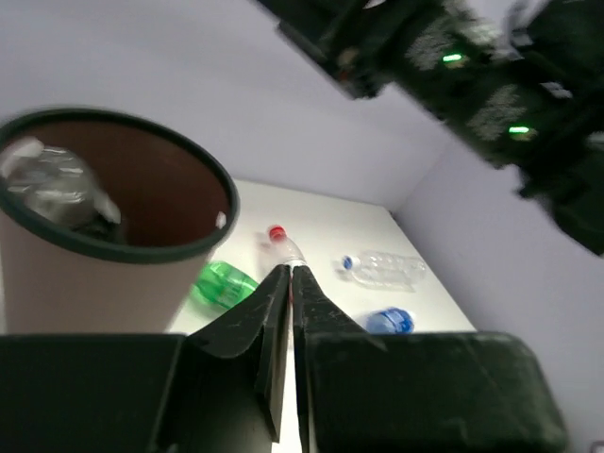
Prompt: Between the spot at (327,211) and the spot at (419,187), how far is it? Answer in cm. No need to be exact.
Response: Around 34 centimeters, point to point.

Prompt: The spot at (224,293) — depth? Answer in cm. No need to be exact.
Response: About 52 centimeters.

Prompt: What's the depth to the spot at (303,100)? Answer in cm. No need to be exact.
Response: It's 78 centimeters away.

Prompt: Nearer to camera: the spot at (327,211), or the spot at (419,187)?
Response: Pretty sure it's the spot at (327,211).

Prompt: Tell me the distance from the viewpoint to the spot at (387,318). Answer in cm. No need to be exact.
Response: Roughly 63 centimeters from the viewpoint.

